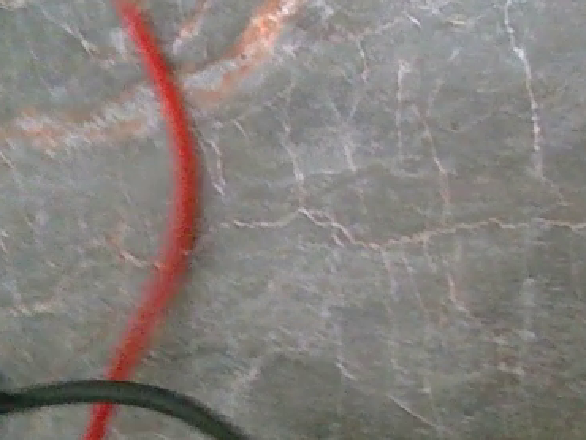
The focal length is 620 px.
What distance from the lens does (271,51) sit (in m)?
0.116

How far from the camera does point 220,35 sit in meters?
0.121

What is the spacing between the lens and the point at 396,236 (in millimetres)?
102

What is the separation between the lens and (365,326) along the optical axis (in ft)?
0.336

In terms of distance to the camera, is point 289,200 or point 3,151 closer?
point 289,200

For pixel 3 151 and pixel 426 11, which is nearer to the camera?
pixel 426 11

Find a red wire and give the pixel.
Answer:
[178,209]

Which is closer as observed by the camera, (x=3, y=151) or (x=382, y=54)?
(x=382, y=54)

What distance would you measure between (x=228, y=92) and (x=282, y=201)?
0.024 metres

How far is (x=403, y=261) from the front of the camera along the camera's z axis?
0.101 m

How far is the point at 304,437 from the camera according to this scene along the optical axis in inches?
4.09

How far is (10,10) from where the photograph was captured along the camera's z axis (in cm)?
14.3

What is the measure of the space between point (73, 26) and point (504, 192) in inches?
3.71

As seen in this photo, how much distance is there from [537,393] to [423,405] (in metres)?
0.018

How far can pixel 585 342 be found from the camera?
8.8 centimetres

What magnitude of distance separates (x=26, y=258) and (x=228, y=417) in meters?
0.055

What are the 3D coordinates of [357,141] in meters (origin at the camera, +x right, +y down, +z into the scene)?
(0.011, -0.013, 0.107)

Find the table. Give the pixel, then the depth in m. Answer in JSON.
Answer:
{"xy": [575, 193], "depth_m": 0.092}

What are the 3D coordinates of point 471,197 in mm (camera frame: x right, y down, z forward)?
(29, -4, 98)

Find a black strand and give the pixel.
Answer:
(132,394)
